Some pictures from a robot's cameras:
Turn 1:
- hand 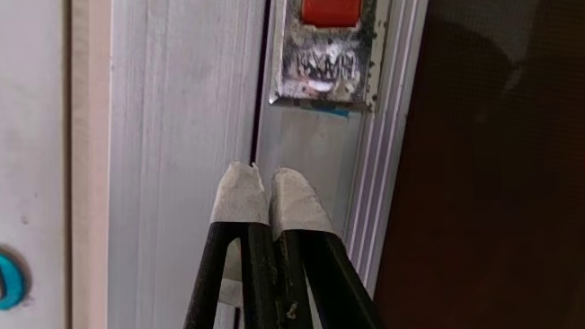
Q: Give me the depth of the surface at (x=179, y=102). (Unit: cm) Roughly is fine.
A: 32 centimeters
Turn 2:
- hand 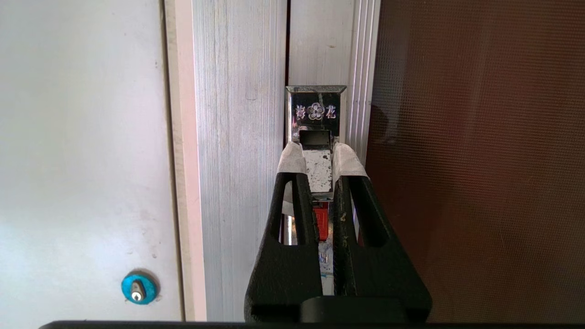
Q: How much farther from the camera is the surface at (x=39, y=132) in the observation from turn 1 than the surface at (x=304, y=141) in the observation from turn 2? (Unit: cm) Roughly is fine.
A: 23 centimeters
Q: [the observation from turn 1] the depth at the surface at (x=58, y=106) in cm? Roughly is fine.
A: 37 centimeters
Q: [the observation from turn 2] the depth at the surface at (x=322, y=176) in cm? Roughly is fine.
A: 14 centimeters
